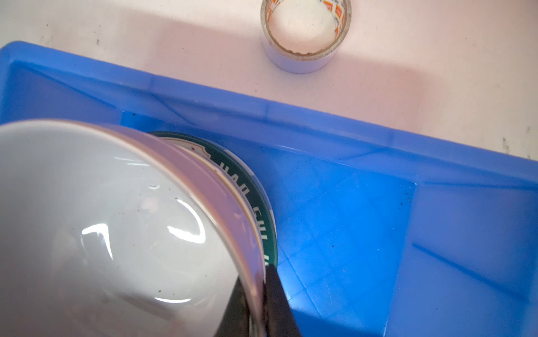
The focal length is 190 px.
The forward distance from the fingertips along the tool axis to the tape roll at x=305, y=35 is nineteen centimetres.
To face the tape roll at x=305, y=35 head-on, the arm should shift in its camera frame up.
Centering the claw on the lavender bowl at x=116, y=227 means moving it eight centimetres to the left and one centimetre up.
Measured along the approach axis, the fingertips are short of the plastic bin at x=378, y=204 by ten centimetres.
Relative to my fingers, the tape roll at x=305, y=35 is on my right.
